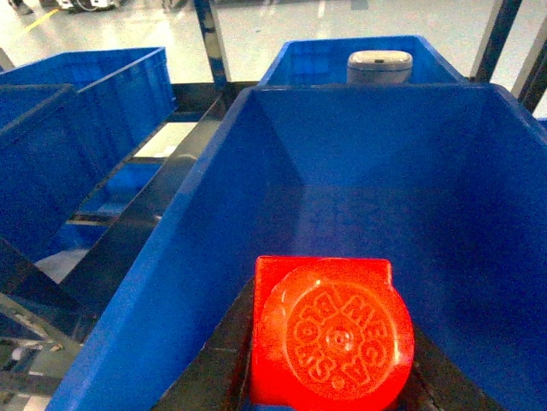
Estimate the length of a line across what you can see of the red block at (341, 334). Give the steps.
True span ≈ 3.1 cm
Opposite edges: (253, 332), (414, 336)
Apparent span = sqrt((414 - 253)^2 + (336 - 332)^2) = 161 px
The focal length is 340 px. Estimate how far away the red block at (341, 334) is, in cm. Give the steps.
Distance from the camera = focal length * true span / apparent span = 340 * 3.1 / 161 = 6.5 cm
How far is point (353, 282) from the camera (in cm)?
6.9
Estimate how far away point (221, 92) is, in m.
0.92
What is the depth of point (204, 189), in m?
0.33
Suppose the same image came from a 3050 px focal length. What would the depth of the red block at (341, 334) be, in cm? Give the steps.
Distance from the camera = focal length * true span / apparent span = 3050 * 3.1 / 161 = 58.7 cm
